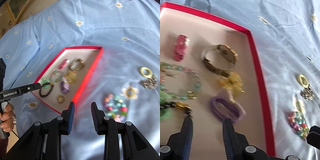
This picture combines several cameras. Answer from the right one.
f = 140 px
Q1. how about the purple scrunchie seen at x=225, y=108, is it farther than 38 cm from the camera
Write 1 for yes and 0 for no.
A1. 0

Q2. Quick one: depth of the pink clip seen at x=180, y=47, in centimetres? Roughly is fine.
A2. 22 cm

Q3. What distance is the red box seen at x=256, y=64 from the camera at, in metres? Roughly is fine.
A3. 0.28 m

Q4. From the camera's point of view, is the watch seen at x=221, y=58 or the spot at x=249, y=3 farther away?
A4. the spot at x=249, y=3

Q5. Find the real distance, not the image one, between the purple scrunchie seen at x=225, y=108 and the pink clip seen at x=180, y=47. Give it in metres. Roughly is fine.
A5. 0.12 m

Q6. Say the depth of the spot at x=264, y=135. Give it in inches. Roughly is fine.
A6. 8 in

